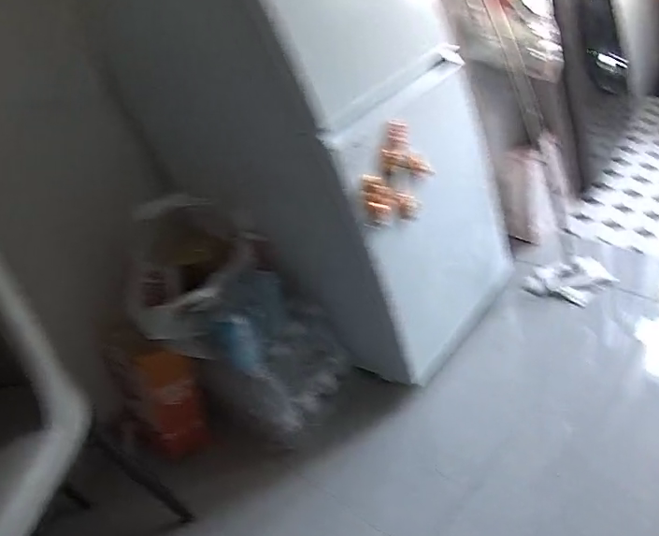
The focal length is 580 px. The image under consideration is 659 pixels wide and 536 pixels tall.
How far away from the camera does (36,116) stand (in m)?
1.069

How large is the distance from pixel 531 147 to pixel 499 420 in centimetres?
74.9

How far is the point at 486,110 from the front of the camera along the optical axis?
4.317 ft

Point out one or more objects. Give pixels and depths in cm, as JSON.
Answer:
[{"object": "fridge", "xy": [367, 97], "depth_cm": 95.2}]

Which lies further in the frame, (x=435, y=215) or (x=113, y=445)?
(x=435, y=215)

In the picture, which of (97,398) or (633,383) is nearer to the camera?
(633,383)

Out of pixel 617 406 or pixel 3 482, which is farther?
pixel 617 406

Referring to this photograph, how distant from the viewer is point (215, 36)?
2.883ft

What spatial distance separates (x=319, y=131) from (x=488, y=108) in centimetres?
61.1

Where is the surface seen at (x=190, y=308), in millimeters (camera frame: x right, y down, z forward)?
(-251, 71, 1020)

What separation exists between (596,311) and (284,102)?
2.698ft

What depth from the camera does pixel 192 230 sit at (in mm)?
1208

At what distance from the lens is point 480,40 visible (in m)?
1.241

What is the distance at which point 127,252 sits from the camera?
1.251 m

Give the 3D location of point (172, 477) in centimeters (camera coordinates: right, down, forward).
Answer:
(-34.1, 45.6, 116.5)

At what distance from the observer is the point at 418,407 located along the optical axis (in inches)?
44.92

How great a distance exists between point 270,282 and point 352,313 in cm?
17.3

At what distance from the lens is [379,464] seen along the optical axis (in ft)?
3.441
